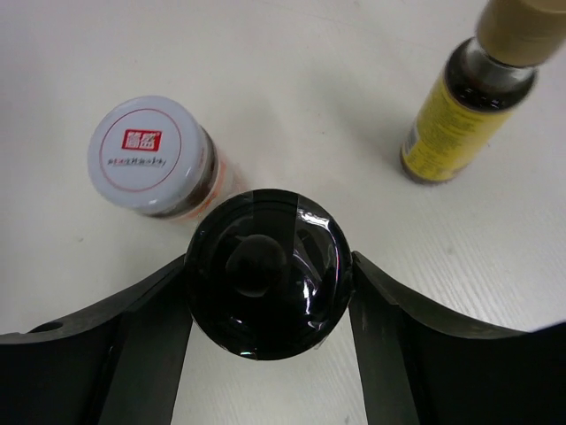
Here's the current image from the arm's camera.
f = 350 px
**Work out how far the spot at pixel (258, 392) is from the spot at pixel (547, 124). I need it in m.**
It comes to 0.270 m.

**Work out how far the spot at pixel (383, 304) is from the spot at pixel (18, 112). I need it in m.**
It comes to 0.359 m.

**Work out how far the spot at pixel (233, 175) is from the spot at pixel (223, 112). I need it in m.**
It comes to 0.062 m.

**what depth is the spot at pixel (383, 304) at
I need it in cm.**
Close to 9.0 cm.

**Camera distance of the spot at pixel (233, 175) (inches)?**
It's about 9.8 in away.

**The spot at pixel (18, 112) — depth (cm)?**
30.7 cm from the camera.

